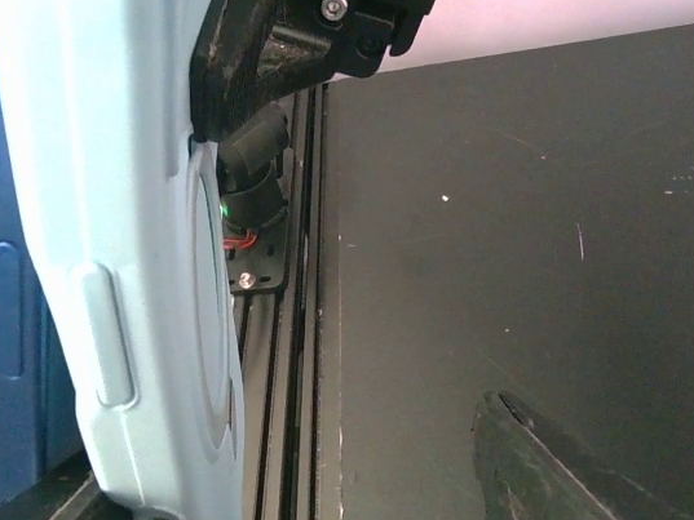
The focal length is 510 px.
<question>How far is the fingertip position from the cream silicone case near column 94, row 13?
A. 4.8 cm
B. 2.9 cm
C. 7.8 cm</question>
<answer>C</answer>
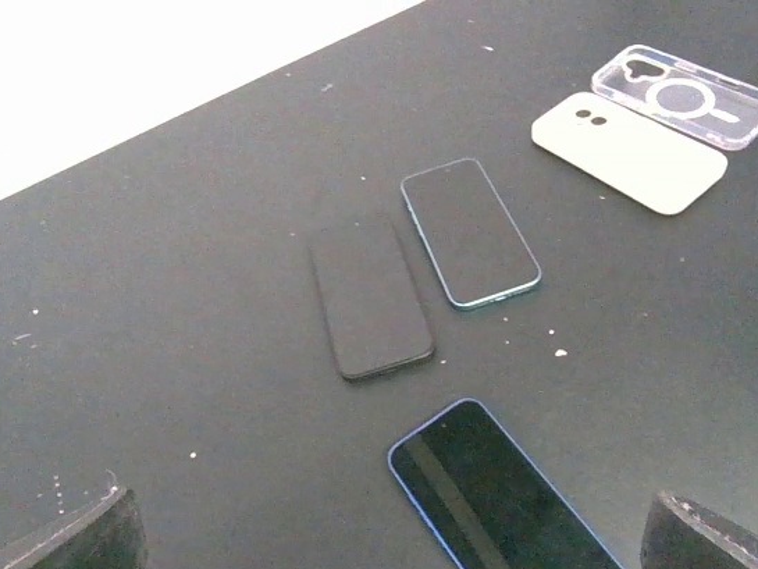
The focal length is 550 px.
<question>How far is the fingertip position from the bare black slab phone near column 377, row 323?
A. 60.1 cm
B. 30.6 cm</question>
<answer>B</answer>
